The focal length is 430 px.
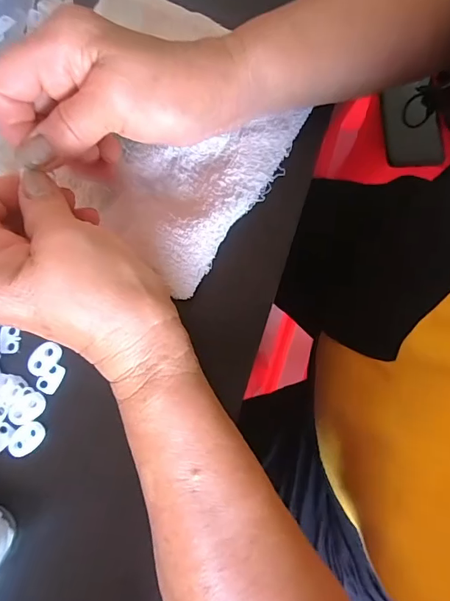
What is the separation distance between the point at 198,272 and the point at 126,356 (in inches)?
3.62

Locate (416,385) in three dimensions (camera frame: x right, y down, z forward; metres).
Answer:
(0.107, 0.046, 0.240)

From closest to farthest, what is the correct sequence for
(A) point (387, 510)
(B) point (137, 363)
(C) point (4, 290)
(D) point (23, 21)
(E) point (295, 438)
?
1. (C) point (4, 290)
2. (B) point (137, 363)
3. (A) point (387, 510)
4. (D) point (23, 21)
5. (E) point (295, 438)

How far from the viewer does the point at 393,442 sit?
24.6cm

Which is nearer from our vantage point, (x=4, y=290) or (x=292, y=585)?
(x=4, y=290)

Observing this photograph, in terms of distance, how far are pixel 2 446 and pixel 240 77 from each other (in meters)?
0.26

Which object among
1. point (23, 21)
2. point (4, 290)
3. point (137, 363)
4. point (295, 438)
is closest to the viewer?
point (4, 290)

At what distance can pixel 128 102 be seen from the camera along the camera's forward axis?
19.2 centimetres

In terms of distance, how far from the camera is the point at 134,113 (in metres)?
0.20

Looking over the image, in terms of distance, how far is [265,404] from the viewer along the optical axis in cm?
50.3

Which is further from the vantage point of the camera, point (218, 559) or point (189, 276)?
point (189, 276)

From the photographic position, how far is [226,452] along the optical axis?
212 mm

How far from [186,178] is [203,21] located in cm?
12.8

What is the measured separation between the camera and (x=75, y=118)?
201 millimetres

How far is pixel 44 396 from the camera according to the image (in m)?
0.27

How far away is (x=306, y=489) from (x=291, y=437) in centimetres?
5.0

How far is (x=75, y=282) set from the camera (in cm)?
18.3

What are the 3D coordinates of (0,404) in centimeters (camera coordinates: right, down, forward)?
(-13.9, 6.3, 27.2)

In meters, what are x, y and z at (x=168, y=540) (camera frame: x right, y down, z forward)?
(-0.026, 0.111, 0.209)

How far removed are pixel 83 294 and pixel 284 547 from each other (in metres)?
0.16

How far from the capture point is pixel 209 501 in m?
0.21

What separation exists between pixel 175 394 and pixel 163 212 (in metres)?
0.12

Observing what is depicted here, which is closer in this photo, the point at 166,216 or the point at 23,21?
the point at 166,216
